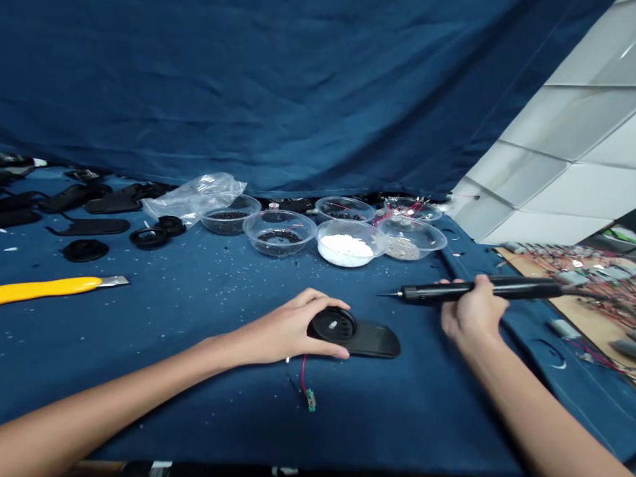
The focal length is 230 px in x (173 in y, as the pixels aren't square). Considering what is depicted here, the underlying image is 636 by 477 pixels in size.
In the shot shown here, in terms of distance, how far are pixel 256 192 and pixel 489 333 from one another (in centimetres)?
52.7

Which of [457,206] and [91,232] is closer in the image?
[91,232]

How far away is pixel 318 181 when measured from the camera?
1.806 ft

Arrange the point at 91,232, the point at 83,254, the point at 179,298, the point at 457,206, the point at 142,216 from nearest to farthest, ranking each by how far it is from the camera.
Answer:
1. the point at 179,298
2. the point at 83,254
3. the point at 91,232
4. the point at 142,216
5. the point at 457,206

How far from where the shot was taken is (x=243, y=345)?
0.716 ft

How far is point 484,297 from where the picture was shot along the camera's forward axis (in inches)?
12.34

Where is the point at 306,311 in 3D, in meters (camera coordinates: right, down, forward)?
(-0.014, 0.112, 0.261)

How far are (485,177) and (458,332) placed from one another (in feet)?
1.75

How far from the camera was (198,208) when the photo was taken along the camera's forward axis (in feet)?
1.62

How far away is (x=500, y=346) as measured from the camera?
0.27 metres

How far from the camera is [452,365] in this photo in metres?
0.32

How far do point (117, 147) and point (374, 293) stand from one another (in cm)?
69.0

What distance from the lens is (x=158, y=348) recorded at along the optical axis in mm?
260

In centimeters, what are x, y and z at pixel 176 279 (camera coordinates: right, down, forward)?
(-22.8, 8.9, 34.9)

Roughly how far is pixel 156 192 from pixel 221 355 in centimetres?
54.3

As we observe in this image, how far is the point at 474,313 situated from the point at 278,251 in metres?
0.32

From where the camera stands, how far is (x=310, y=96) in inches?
17.05

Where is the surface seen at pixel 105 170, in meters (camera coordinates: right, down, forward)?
(-0.543, -0.231, 0.546)

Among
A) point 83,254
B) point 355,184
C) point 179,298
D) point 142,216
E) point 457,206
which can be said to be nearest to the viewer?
point 179,298

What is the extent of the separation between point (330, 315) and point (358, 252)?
206 mm

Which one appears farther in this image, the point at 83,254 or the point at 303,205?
the point at 303,205

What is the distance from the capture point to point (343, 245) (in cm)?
47.7
